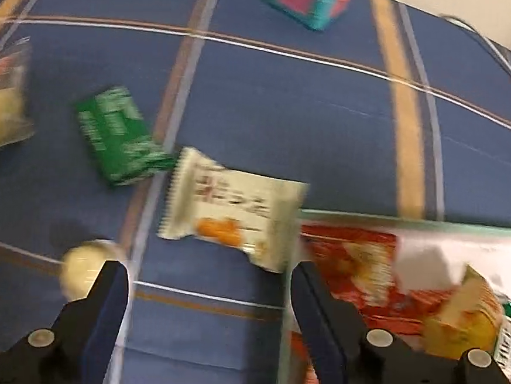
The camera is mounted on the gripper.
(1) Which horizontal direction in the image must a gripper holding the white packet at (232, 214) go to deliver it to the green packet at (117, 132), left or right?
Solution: left
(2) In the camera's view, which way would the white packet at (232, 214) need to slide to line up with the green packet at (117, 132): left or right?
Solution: left
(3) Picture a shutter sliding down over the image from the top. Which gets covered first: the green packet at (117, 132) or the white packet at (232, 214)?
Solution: the green packet
